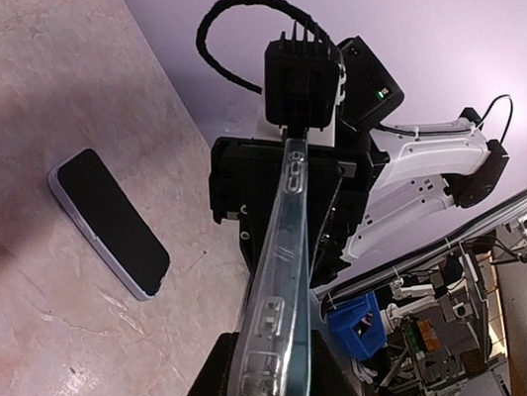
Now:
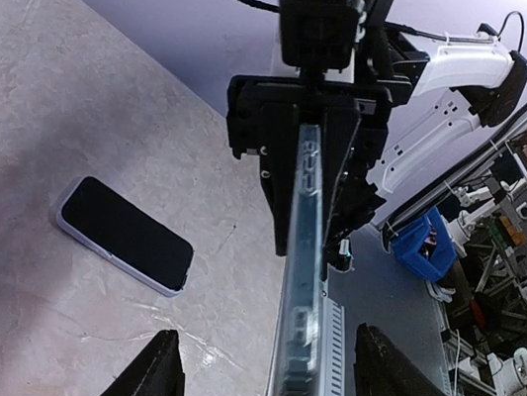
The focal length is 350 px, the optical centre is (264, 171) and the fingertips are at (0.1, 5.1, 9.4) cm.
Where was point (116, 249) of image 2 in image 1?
[101, 233]
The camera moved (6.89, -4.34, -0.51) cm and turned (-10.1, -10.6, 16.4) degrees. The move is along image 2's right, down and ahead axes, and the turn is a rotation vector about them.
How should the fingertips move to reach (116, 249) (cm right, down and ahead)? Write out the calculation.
Match in image 1: (101, 233)
Lens distortion: large, but it has little effect on this depth
Corrected for the turn = (101, 233) rotated by (10.1, 10.6, -16.4) degrees = (190, 200)
Shift in x = 190 - 116 = 74 px
Pixels from centre = 190 - 264 = -74 px
Depth = (focal length * move right - pixels from centre * move ahead) / shift = (350 * 6.89 - (-74) * (-0.51)) / 74 = (2411.5 - 37.74) / 74 = 2373.76 / 74 = 32.1 cm
Right of the camera ~ -14.6 cm
Down from the camera ~ 7.7 cm
From the fingertips = (right, down, depth) - fingertips = (-14.6, 7.7, 32.1) - (0.1, 5.1, 9.4) = (-14.7, 2.6, 22.7) cm
Between the fingers? no
